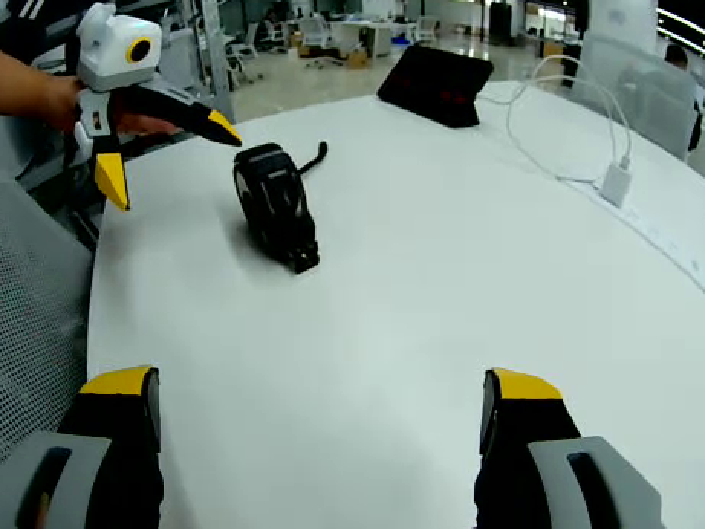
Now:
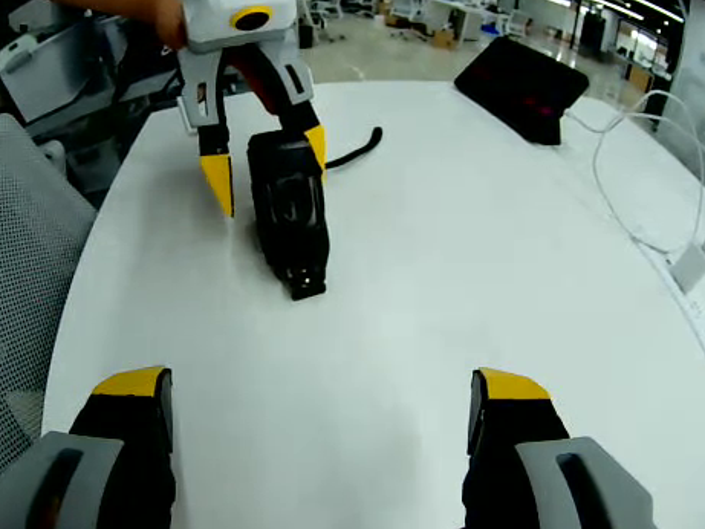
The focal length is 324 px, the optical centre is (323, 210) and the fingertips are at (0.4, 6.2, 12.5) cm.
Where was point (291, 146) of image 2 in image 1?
[271, 153]
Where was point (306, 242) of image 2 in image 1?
[298, 224]
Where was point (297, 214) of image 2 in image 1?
[290, 201]
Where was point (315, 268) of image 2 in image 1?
[309, 246]
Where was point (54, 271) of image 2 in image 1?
[64, 312]
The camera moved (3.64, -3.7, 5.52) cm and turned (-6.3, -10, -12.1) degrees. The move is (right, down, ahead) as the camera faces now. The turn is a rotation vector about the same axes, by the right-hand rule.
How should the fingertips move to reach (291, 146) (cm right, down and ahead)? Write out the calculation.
Match in image 1: (271, 153)
Lens distortion: small
With the camera's turn undone = (271, 153) rotated by (6.3, 10, 12.1) degrees = (344, 112)
Parallax in x = 344 − 291 = 53 px
Pixels from centre = 344 − 323 = 21 px
Depth = (focal length × move right − pixels from centre × move ahead) ÷ parallax = (324 × 3.64 − 21 × 5.52) ÷ 53 = (1179.36 − 115.92) ÷ 53 = 1063.44 ÷ 53 = 20.1 cm
Right of the camera ≈ -2.0 cm
Down from the camera ≈ -4.1 cm
From the fingertips = (right, down, depth) − fingertips = (-2.0, -4.1, 20.1) − (0.4, 6.2, 12.5) = (-2.4, -10.3, 7.6) cm
Is that point where the fingertips would close? no
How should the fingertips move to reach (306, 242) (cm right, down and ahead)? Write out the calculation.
Match in image 1: (298, 224)
Lens distortion: small
With the camera's turn undone = (298, 224) rotated by (6.3, 10, 12.1) degrees = (356, 189)
Parallax in y = 189 − 242 = -53 px
Pixels from centre = 189 − 210 = -21 px
Depth = (focal length × move down − pixels from centre × move ahead) ÷ parallax = (324 × (-3.7) − (-21) × 5.52) ÷ (-53) = (-1198.8 − (-115.92)) ÷ (-53) = -1082.88 ÷ (-53) = 20.4 cm
Right of the camera = (x − centre x) × depth ÷ focal length = (306 − 323) × 20.4 ÷ 324 = -1.1 cm
Down from the camera = (y − centre y) × depth ÷ focal length = (242 − 210) × 20.4 ÷ 324 = 2.0 cm
From the fingertips = (right, down, depth) − fingertips = (-1.1, 2.0, 20.4) − (0.4, 6.2, 12.5) = (-1.5, -4.2, 7.9) cm
Is that point where the fingertips would close? no
